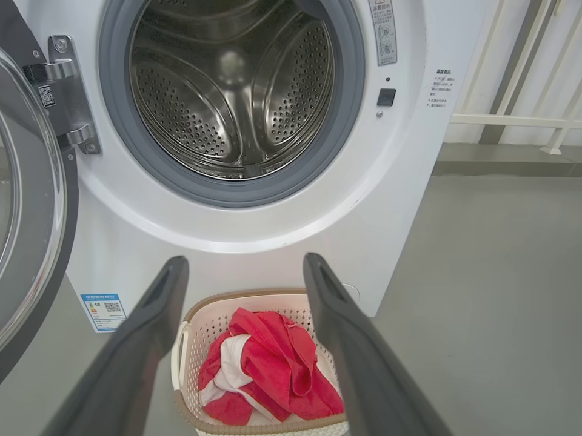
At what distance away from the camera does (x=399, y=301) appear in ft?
2.544

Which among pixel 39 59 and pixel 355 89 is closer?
pixel 39 59

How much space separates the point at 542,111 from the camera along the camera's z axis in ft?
4.675

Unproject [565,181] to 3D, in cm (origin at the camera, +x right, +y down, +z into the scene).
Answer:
(138.5, -18.4, 158.2)

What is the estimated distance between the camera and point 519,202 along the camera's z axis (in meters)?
1.421

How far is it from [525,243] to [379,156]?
3.267ft

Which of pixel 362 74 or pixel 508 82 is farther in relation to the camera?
pixel 508 82

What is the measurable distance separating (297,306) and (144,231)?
321 millimetres

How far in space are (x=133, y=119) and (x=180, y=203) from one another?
14.4cm

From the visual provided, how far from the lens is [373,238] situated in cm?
52.1

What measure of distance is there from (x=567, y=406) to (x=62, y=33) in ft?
3.544

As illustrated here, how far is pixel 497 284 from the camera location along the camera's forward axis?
0.905m

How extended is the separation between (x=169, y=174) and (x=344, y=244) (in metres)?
0.316

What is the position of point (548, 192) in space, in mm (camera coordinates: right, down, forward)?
(1197, -116, 1458)

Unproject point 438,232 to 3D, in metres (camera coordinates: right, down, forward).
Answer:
(0.521, 0.054, 1.095)

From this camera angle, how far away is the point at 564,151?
1531mm

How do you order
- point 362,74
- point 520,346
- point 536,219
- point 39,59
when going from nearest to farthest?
point 39,59 → point 362,74 → point 520,346 → point 536,219

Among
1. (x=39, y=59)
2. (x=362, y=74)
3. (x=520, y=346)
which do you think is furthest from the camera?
(x=520, y=346)

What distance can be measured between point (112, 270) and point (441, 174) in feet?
4.624

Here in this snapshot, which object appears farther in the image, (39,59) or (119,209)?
(119,209)

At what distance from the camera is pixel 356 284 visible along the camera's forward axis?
0.579 meters

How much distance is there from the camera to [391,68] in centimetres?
40.1

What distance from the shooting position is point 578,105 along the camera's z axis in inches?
54.96
